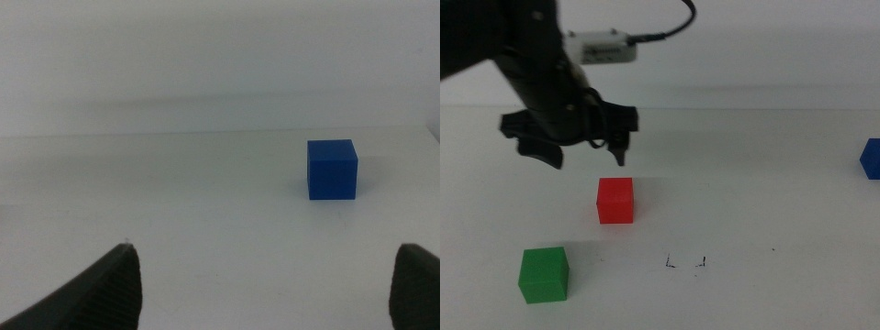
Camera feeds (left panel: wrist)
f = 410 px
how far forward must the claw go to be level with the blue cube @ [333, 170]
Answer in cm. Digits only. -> 31
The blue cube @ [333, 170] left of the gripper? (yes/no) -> no
